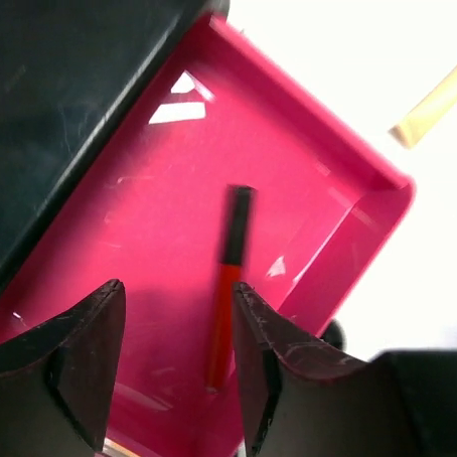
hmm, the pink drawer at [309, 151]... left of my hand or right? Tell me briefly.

That's right.

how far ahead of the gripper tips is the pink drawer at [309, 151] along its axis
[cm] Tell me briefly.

That'd be 8.0 cm.

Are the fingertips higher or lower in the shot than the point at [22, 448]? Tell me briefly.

In the shot, the fingertips appear higher than the point at [22, 448].

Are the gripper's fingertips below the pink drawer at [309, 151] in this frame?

Yes.

